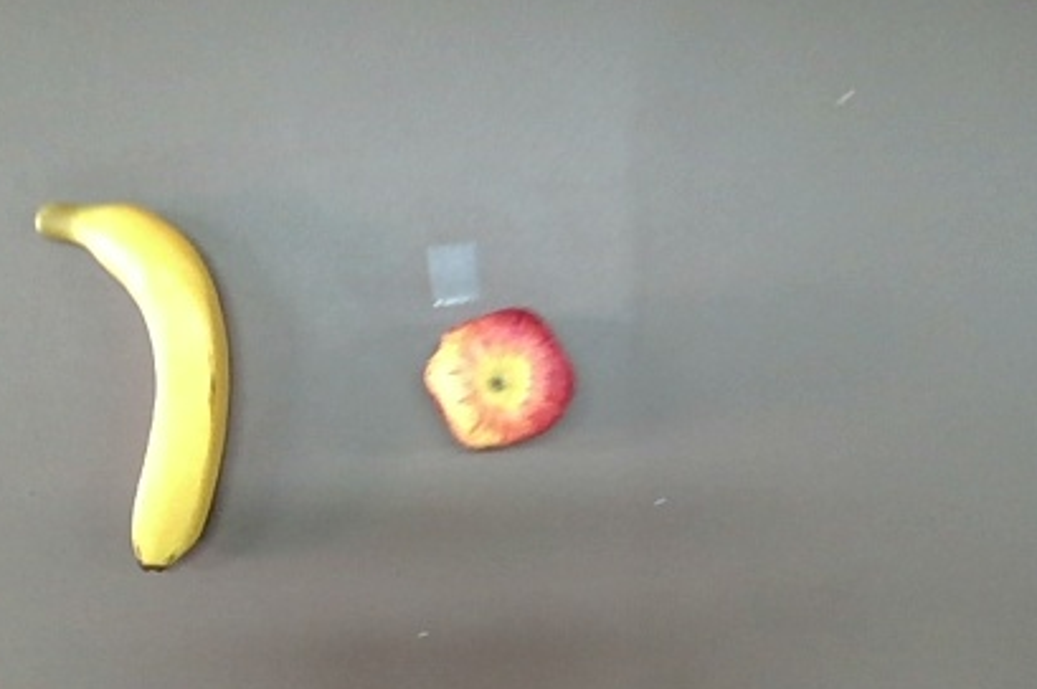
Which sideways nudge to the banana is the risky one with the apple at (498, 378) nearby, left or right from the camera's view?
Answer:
Right.
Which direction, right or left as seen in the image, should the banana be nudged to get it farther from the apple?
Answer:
Left.
